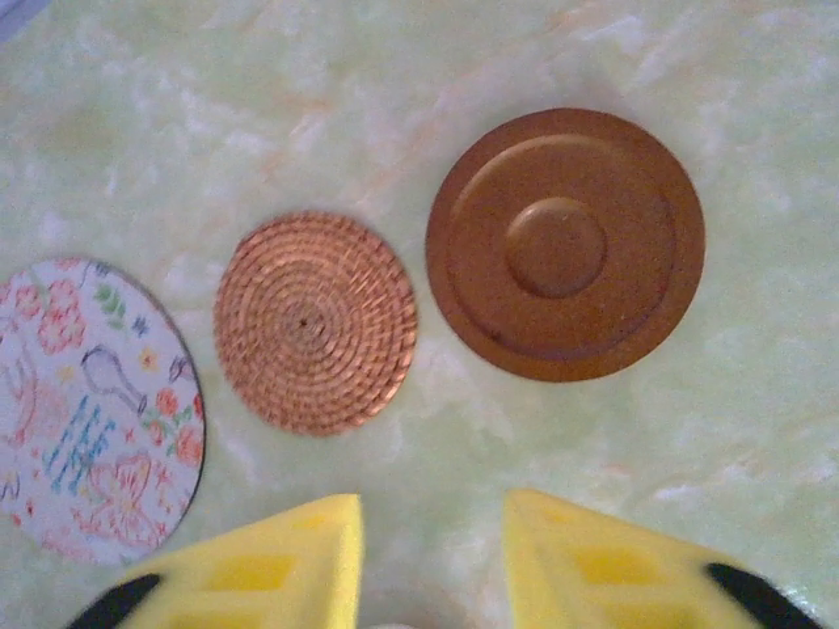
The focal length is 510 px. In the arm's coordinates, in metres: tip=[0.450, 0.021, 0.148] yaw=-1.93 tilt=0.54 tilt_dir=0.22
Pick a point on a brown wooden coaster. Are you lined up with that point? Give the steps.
Brown wooden coaster: at (566, 235)
Going straight down, the gripper lands at: (527, 402)
Error right in the image ~ 0.019 m
Error up in the image ~ 0.070 m
Image right, in the arm's axes = (cos(yaw), sin(yaw)) = (cos(-1.93), sin(-1.93)) = (-0.352, -0.936)
Image up, in the arm's axes = (-sin(yaw), cos(yaw)) = (0.936, -0.352)
Move = error right * image right + error up * image up = 0.019 * (-0.352, -0.936) + 0.070 * (0.936, -0.352) = (0.059, -0.042) m
Target = tip + move = (0.450, 0.021) + (0.059, -0.042) = (0.509, -0.021) m
Distance to move = sqrt(0.059**2 + (-0.042)**2) = 0.072 m
Lined up (within 0.02 m)? 0.072 >= 0.02, so no
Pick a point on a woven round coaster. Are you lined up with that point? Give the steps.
Woven round coaster: at (316, 313)
Going straight down, the gripper lands at: (527, 402)
Error right in the image ~ -0.096 m
Error up in the image ~ 0.041 m
Image right, in the arm's axes = (cos(yaw), sin(yaw)) = (cos(-1.93), sin(-1.93)) = (-0.352, -0.936)
Image up, in the arm's axes = (-sin(yaw), cos(yaw)) = (0.936, -0.352)
Move = error right * image right + error up * image up = -0.096 * (-0.352, -0.936) + 0.041 * (0.936, -0.352) = (0.072, 0.075) m
Target = tip + move = (0.450, 0.021) + (0.072, 0.075) = (0.522, 0.096) m
Distance to move = sqrt(0.072**2 + 0.075**2) = 0.104 m
Lined up (within 0.02 m)? 0.104 >= 0.02, so no
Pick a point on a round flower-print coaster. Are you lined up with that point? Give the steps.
Round flower-print coaster: at (102, 412)
Going straight down, the gripper lands at: (527, 402)
Error right in the image ~ -0.236 m
Error up in the image ~ -0.012 m
Image right, in the arm's axes = (cos(yaw), sin(yaw)) = (cos(-1.93), sin(-1.93)) = (-0.352, -0.936)
Image up, in the arm's axes = (-sin(yaw), cos(yaw)) = (0.936, -0.352)
Move = error right * image right + error up * image up = -0.236 * (-0.352, -0.936) + (-0.012) * (0.936, -0.352) = (0.072, 0.225) m
Target = tip + move = (0.450, 0.021) + (0.072, 0.225) = (0.522, 0.246) m
Distance to move = sqrt(0.072**2 + 0.225**2) = 0.236 m
Lined up (within 0.02 m)? 0.236 >= 0.02, so no
